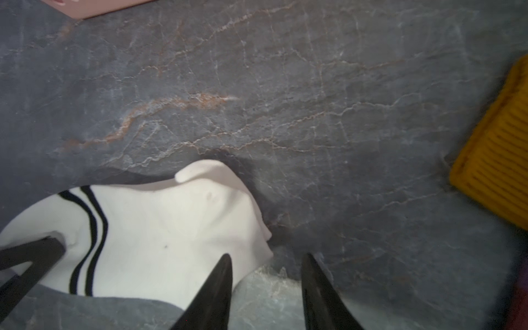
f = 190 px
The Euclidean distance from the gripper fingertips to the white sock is 3.7 in.
